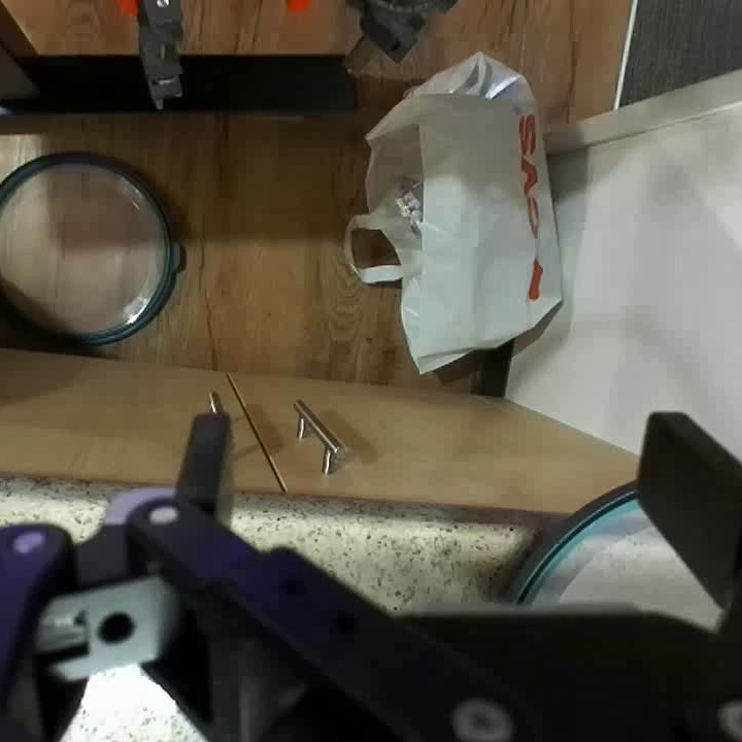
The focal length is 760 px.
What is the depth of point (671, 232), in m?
0.922
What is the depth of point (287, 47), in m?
1.270
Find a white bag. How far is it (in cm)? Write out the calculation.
Location: (458, 137)
Edge pixels: (401, 103), (521, 331)
Size in pixels = sqrt((521 - 401)^2 + (331 - 103)^2) = 258 px
Physical size: about 37.4 cm
Distance = focal length * physical size / size in pixels = 760 * 37.4 / 258 = 110.2 cm
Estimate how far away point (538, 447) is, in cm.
89.5
